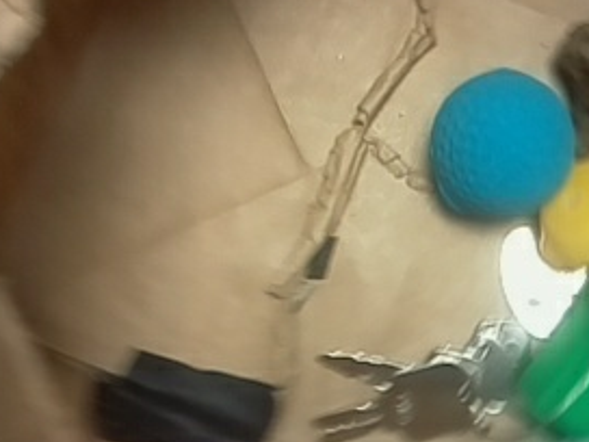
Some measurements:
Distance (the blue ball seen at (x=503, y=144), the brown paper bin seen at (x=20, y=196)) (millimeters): 144
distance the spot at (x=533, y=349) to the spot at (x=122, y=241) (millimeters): 131
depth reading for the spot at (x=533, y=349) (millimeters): 214
